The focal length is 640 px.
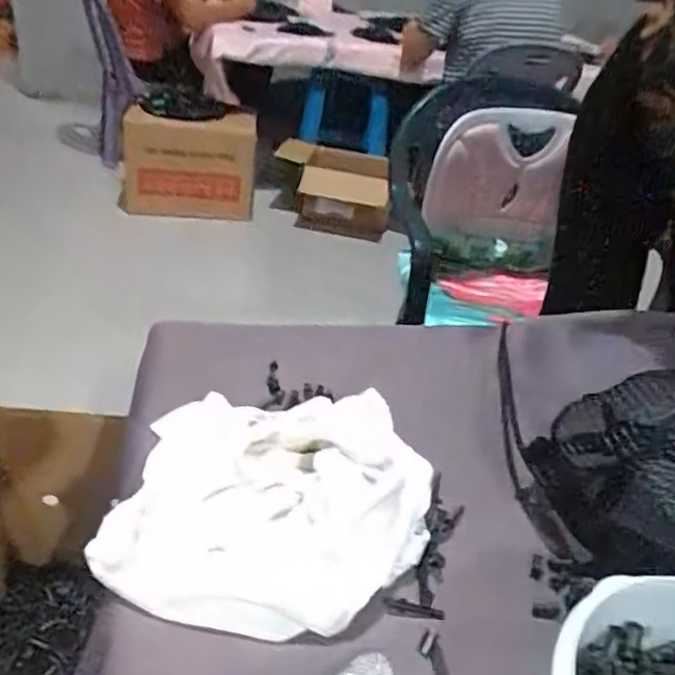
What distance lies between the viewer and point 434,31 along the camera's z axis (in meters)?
1.810

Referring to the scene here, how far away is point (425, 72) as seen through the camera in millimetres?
1939

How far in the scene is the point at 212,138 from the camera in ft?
5.965

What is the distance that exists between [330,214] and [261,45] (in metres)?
0.556

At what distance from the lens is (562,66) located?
165.2 centimetres

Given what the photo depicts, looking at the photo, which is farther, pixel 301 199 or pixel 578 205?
pixel 301 199

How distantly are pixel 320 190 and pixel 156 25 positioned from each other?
769 mm

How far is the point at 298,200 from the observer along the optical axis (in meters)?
2.149

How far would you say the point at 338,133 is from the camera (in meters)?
2.383

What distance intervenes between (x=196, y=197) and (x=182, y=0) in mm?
581

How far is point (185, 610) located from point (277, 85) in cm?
231.0

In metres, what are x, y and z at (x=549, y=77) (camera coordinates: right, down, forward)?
(0.552, -0.676, 1.659)

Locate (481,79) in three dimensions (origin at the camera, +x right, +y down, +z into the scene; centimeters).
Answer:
(40.7, -73.0, 180.6)

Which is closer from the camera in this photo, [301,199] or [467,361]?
[467,361]

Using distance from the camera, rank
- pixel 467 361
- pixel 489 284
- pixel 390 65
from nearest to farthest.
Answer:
1. pixel 467 361
2. pixel 489 284
3. pixel 390 65

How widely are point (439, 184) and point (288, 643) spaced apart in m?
0.984

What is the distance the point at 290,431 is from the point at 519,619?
7.52 inches

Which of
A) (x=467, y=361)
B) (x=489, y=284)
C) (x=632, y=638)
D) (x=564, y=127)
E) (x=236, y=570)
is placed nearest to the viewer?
(x=632, y=638)

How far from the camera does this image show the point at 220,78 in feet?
6.523

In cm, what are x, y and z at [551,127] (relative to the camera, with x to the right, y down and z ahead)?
(33.6, -33.0, 100.0)

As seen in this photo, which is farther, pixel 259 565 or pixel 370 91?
pixel 370 91

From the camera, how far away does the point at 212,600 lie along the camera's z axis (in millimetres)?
367

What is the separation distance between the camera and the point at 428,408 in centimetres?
63.7
